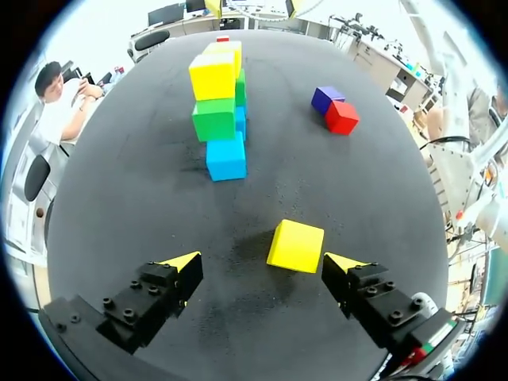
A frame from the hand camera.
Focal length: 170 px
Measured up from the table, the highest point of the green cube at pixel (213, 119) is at 2.3 inches.
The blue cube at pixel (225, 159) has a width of 1.2 inches.
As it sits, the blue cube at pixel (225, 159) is 1.2 inches tall.
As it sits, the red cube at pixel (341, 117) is 1.2 inches tall.
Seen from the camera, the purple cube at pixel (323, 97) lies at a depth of 7.1 inches.
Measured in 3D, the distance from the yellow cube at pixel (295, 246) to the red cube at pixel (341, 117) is 6.0 inches.
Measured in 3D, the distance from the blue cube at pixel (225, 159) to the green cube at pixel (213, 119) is 1.2 inches.
